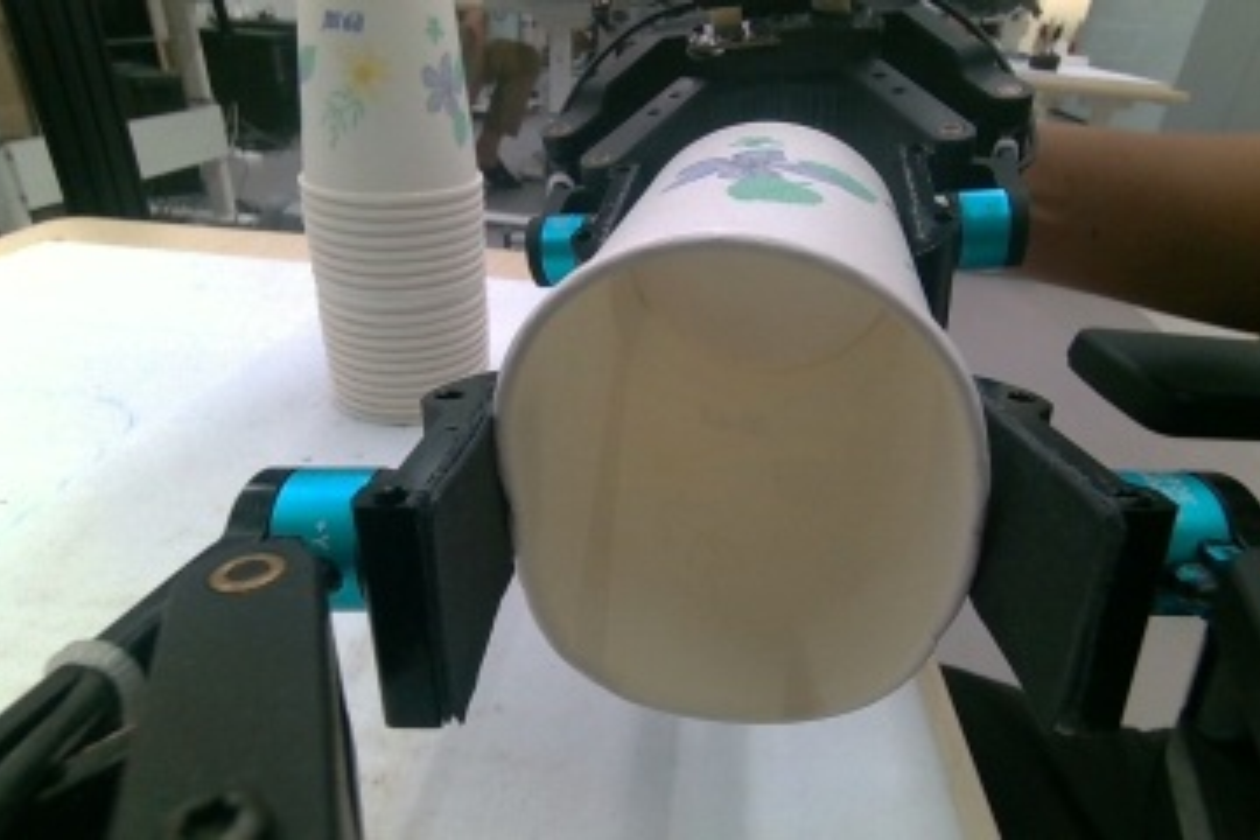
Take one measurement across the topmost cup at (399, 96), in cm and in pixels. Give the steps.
True span ~ 5.8 cm
Opposite edges: (302, 96), (463, 96)
Span in the image = 463 - 302 = 161 px
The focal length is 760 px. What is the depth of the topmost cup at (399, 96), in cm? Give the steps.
Depth = focal length * true span / span in the image = 760 * 5.8 / 161 = 27.4 cm
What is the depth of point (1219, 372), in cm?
32.6
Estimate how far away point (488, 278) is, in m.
0.503
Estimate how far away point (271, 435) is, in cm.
32.0
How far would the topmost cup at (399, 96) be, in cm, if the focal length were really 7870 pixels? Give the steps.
Depth = focal length * true span / span in the image = 7870 * 5.8 / 161 = 283.5 cm
